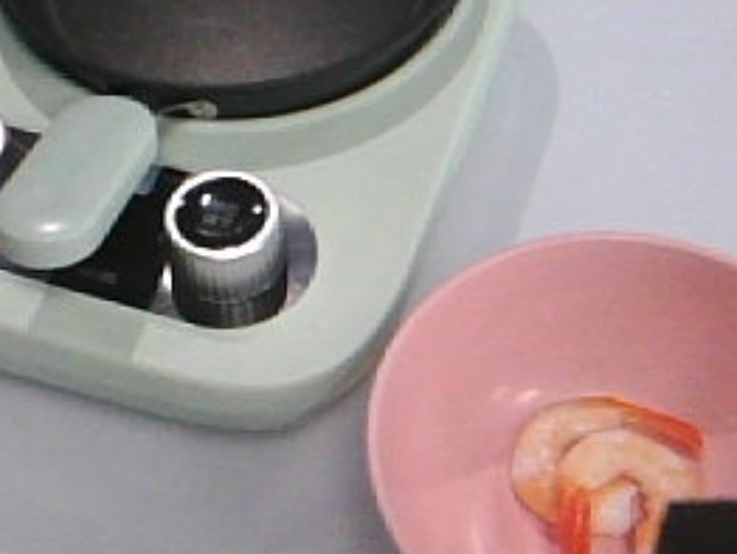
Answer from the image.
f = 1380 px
> does the camera sit more than 690 mm from point <367, 195>
No.
> Give the depth of point <175, 40> relative to the camera. Tell me briefly.
About 444 mm.
> Need the farther of point <310, 139> and point <639, 82> from the camera. Tell me briefly.
Point <639, 82> is the farther one.
> Would you say point <358, 358> lies more than 530 mm from where the camera is?
No.
> Point <558, 459> is how far from the camera? Tell me briefly.
I'd say 398 mm.
> Between point <639, 82> and point <37, 392>, how far is it? Tell me briefly.
It comes to 243 mm.
